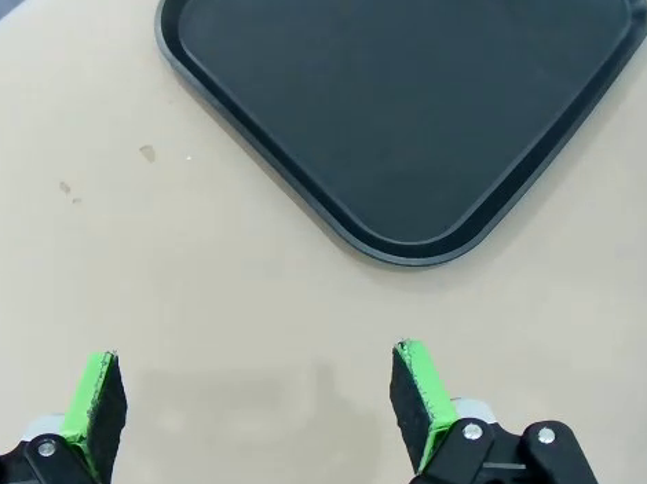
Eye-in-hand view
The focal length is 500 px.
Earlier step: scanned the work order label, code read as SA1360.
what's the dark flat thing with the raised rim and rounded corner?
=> A tray.
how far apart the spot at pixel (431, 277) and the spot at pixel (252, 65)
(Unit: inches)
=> 6.6 inches.
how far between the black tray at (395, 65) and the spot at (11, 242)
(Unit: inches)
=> 10.5 inches.
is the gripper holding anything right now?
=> No, it's empty.
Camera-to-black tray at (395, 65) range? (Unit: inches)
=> 11.8 inches.
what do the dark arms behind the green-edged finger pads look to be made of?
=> They look like black plastic or painted metal, with metal screws.
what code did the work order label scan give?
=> The work order label scanned as SA1360.
